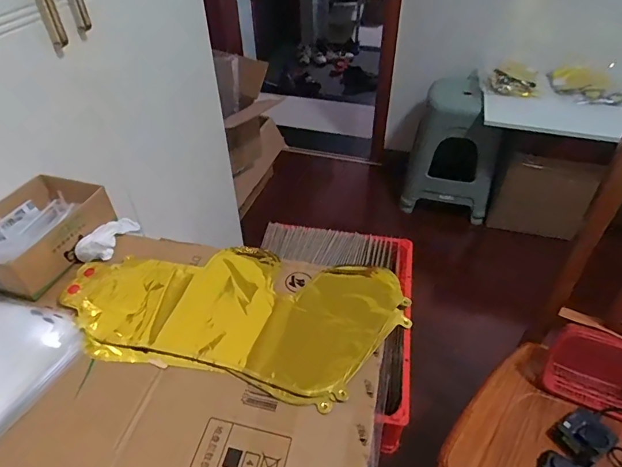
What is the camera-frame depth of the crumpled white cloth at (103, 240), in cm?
62.9
